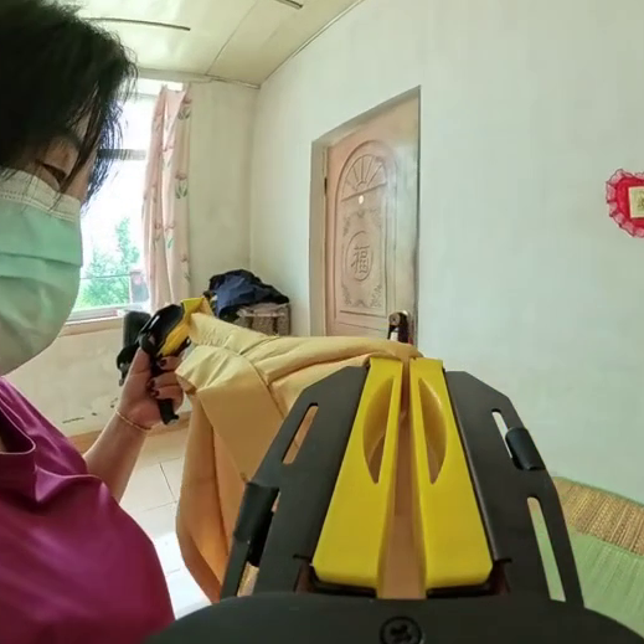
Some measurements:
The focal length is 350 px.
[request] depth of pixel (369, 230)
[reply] About 82.4 inches
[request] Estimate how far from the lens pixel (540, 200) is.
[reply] About 45.4 inches
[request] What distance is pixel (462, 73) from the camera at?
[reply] About 55.1 inches
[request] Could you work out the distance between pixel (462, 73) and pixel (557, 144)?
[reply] About 26.2 inches
